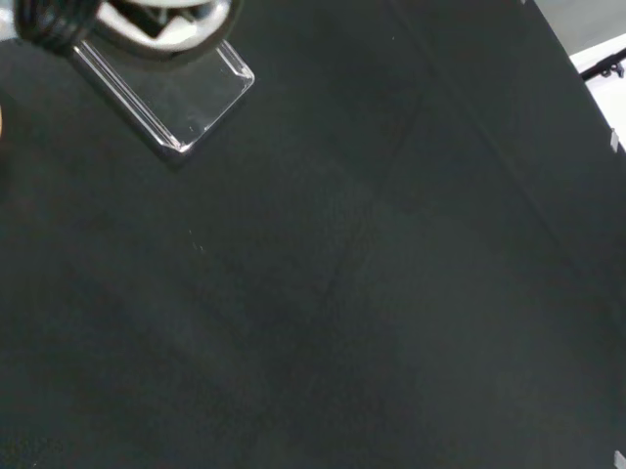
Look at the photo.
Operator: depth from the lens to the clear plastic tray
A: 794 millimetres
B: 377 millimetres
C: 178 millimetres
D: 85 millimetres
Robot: B: 377 millimetres
